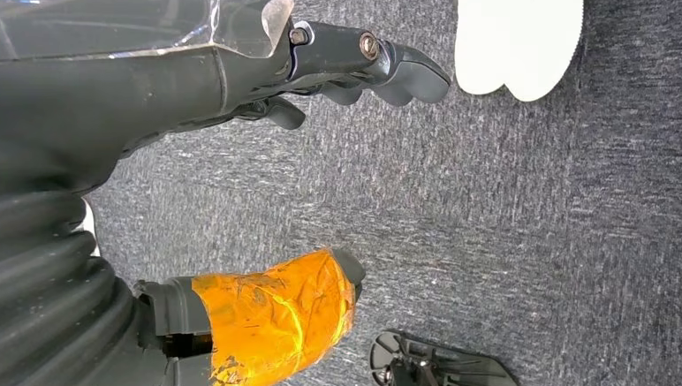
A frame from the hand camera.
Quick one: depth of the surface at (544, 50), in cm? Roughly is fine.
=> 59 cm
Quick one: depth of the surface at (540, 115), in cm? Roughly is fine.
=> 65 cm
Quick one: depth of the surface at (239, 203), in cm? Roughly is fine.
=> 98 cm
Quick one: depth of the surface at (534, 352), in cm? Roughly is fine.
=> 61 cm
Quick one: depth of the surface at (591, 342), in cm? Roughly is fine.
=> 58 cm
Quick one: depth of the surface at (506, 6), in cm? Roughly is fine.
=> 64 cm
